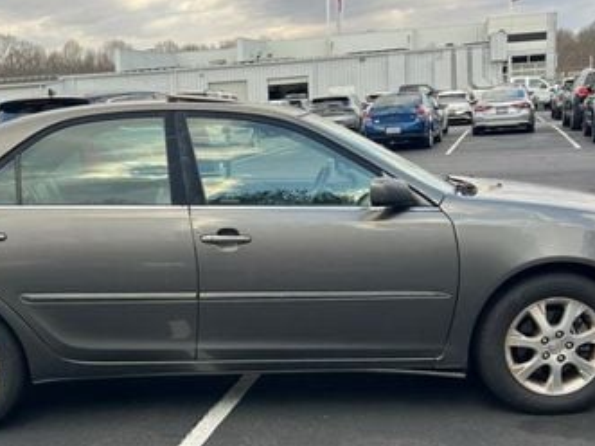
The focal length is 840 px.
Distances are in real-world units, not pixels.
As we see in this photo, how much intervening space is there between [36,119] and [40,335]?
1131mm

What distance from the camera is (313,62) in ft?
171

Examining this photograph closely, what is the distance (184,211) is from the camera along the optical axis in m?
4.15

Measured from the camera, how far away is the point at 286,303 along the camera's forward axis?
4148 millimetres

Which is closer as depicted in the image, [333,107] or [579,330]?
[579,330]

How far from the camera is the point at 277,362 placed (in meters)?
4.22

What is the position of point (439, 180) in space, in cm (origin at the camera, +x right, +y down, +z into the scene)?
(75, -22, 464)

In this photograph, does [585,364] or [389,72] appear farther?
[389,72]

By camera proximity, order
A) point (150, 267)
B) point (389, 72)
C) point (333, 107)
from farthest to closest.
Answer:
point (389, 72) → point (333, 107) → point (150, 267)

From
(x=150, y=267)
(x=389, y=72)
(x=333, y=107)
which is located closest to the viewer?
(x=150, y=267)

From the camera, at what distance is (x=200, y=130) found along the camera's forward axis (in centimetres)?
431

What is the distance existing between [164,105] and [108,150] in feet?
1.24

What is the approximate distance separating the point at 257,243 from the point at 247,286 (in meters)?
0.22

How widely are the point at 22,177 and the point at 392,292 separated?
1.96 metres

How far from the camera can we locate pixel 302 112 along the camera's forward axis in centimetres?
464

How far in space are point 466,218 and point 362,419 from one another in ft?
3.76

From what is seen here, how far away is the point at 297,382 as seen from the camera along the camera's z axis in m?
4.94

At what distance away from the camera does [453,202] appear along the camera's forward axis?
432cm

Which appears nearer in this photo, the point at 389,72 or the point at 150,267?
the point at 150,267

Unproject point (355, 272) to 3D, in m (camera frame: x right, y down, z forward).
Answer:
(0.28, 0.24, 4.16)

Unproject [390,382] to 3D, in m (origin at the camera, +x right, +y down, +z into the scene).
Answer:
(0.54, 0.92, 4.90)

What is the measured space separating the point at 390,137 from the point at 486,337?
739 inches

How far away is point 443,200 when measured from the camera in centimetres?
431
